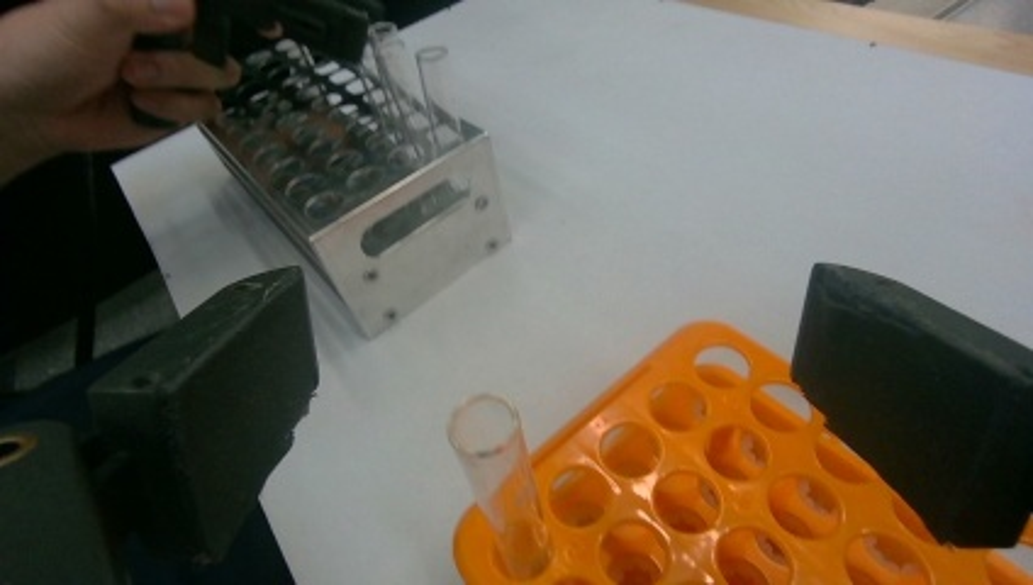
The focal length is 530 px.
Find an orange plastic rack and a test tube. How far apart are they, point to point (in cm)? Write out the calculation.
Orange plastic rack: pixel (705, 488), depth ~ 15.6 cm
Test tube: pixel (486, 432), depth ~ 11.1 cm
Gap across the image ~ 6.9 cm
Depth gap = 15.6 - 11.1 = 4.5 cm
Straight-line distance = sqrt(gap across the image**2 + depth gap**2) = sqrt(6.9**2 + 4.5**2) = 8.2 cm
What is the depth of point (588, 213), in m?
0.320
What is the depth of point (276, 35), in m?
0.261
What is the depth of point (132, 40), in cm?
24.6
